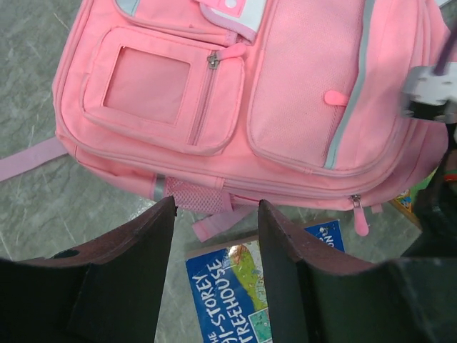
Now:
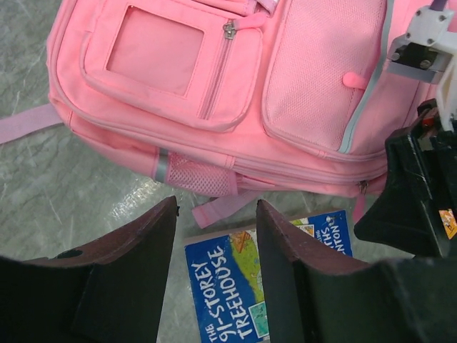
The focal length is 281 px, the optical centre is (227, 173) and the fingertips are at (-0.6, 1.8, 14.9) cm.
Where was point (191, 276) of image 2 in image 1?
[193, 288]
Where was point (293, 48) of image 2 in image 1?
[273, 73]
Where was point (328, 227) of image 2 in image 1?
[321, 237]
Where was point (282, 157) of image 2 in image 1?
[271, 176]
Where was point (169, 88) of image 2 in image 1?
[160, 119]
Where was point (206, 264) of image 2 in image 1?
[206, 276]
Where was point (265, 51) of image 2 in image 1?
[248, 77]
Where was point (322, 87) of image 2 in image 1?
[304, 107]
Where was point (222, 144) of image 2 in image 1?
[211, 167]
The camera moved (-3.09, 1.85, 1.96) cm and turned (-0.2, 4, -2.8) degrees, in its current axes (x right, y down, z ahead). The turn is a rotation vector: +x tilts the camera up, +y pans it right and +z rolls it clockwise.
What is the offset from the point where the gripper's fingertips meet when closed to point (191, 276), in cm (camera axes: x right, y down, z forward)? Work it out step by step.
Same point in image 1: (193, 288)
Lens distortion: small
Without the rotation = (193, 288) rotated by (0.2, -4, 2.8) degrees = (167, 286)
Disparity in x = 167 - 191 = -24 px
Pixels from centre = 167 - 227 = -60 px
Depth = (focal length × move right - pixels from centre × move ahead) / disparity = (281 × (-3.09) - (-60) × 1.96) / (-24) = (-868.29 - (-117.6)) / (-24) = -750.69 / (-24) = 31.3 cm
Right of the camera ≈ -4.0 cm
Down from the camera ≈ 11.6 cm
From the fingertips = (right, down, depth) - fingertips = (-4.0, 11.6, 31.3) - (-0.6, 1.8, 14.9) = (-3.4, 9.8, 16.4) cm
Between the fingers? no
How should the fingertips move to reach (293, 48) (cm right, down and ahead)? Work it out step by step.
Same point in image 1: (273, 73)
Lens distortion: small
Without the rotation = (273, 73) rotated by (0.2, -4, 2.8) degrees = (258, 75)
Disparity in x = 258 - 293 = -35 px
Pixels from centre = 258 - 227 = 31 px
Depth = (focal length × move right - pixels from centre × move ahead) / disparity = (281 × (-3.09) - 31 × 1.96) / (-35) = (-868.29 - 60.76) / (-35) = -929.05 / (-35) = 26.5 cm
Right of the camera = (x - centre x) × depth / focal length = (293 - 227) × 26.5 / 281 = 6.2 cm
Down from the camera = (y - centre y) × depth / focal length = (48 - 173) × 26.5 / 281 = -11.8 cm
From the fingertips = (right, down, depth) - fingertips = (6.2, -11.8, 26.5) - (-0.6, 1.8, 14.9) = (6.8, -13.6, 11.6) cm
Between the fingers? no
